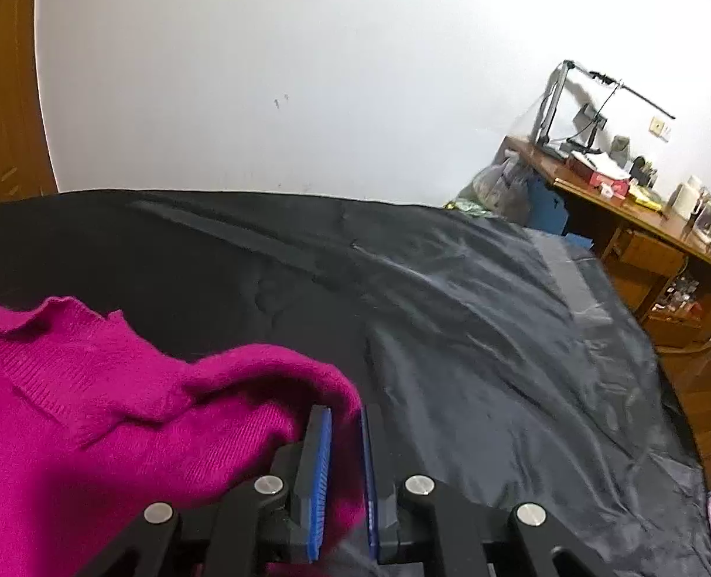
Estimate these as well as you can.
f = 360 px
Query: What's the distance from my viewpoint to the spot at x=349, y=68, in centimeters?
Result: 117.4
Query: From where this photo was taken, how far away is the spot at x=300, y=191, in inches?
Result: 59.3
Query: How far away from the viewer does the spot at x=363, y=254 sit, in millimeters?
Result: 284
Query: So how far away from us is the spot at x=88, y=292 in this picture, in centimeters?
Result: 21.3
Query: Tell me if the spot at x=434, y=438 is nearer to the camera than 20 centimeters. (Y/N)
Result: Y
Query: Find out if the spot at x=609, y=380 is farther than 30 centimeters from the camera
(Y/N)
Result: N
